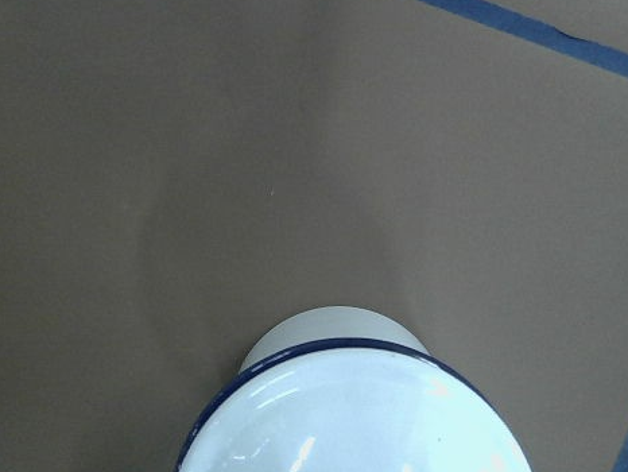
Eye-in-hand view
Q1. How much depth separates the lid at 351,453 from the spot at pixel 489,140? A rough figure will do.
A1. The spot at pixel 489,140 is 11 centimetres farther back.

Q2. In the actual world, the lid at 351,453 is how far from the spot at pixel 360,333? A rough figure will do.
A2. That's roughly 8 centimetres.

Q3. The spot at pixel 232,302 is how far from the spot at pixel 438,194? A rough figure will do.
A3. Around 11 centimetres, point to point.

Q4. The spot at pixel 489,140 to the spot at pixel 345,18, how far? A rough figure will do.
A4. Around 8 centimetres.

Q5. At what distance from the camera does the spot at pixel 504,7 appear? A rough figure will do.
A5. Its depth is about 27 centimetres.

